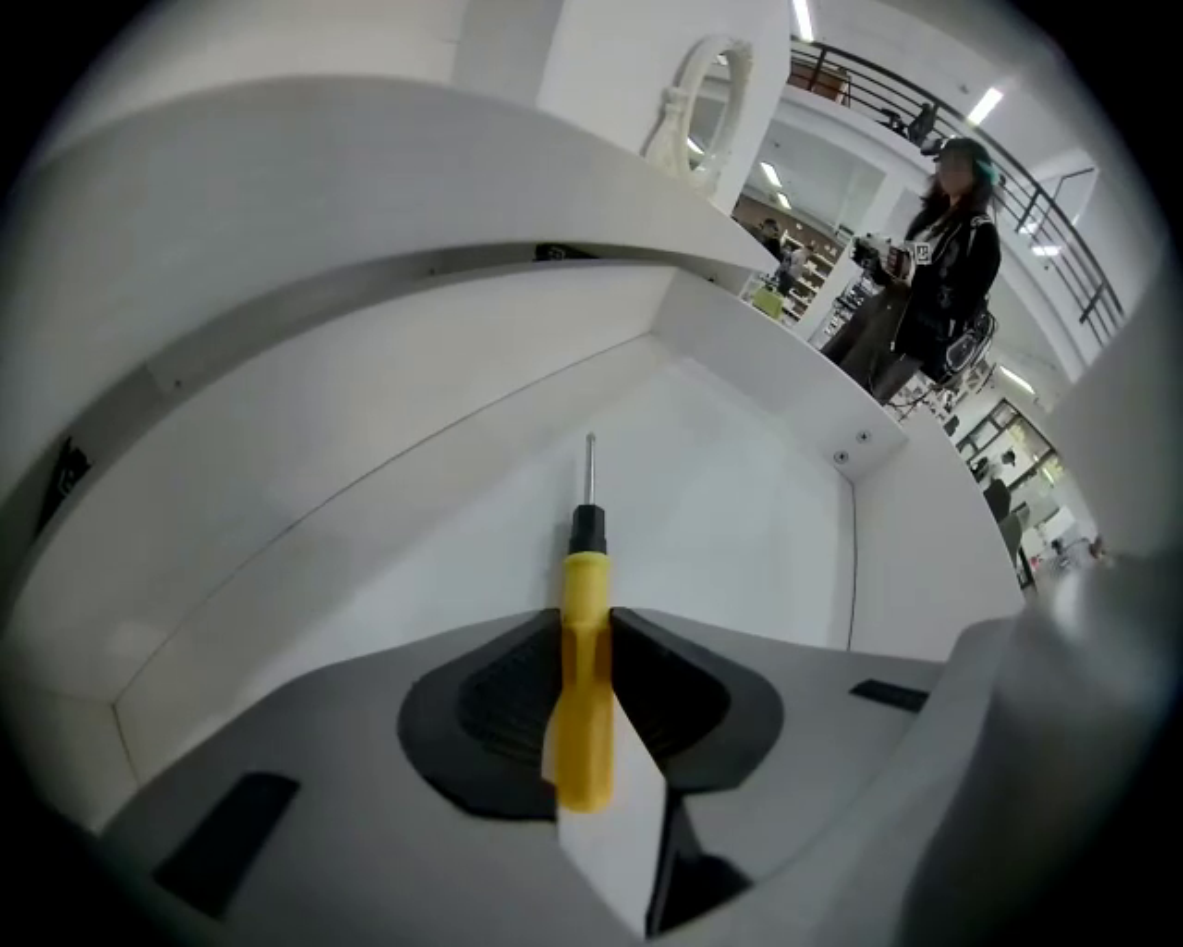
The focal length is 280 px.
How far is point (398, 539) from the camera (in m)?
0.10
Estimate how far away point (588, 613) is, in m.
0.10
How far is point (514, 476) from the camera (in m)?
0.14
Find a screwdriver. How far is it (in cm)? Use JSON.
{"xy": [585, 701], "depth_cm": 9.2}
